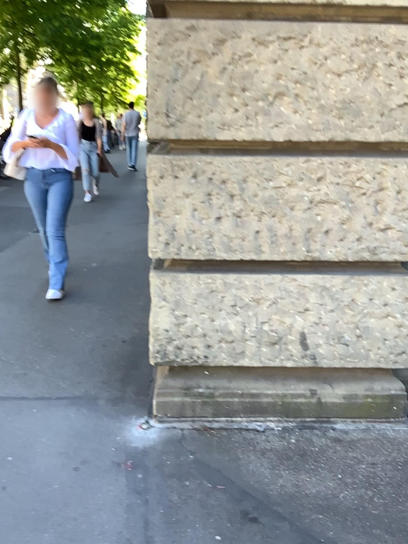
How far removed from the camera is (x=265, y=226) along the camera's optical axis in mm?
2378

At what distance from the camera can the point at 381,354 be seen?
2549mm

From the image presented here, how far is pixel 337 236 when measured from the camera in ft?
7.86

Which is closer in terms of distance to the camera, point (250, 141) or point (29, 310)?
point (250, 141)

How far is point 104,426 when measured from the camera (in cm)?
255

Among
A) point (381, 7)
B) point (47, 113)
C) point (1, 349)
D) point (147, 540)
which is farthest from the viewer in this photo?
point (47, 113)

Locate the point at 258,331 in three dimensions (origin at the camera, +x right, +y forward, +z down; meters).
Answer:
(0.25, 2.50, 0.27)

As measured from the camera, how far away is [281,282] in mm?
2450

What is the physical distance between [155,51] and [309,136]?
2.30 ft

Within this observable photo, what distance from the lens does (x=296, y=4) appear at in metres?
2.15

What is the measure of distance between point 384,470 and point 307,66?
168cm

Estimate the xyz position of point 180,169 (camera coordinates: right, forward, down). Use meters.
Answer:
(-0.10, 2.29, -0.42)

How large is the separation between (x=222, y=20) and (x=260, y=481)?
72.0 inches

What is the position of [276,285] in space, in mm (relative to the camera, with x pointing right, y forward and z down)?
(321, 2452, 60)

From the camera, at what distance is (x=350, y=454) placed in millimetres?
2382

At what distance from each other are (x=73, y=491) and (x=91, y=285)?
2668 mm

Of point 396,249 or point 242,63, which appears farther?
point 396,249

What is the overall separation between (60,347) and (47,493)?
141 cm

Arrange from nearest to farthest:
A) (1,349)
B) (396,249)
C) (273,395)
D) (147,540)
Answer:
1. (147,540)
2. (396,249)
3. (273,395)
4. (1,349)

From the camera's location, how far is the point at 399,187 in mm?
2342

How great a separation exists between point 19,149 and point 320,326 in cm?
300

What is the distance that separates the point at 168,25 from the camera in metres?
2.15

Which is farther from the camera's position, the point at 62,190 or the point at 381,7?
the point at 62,190
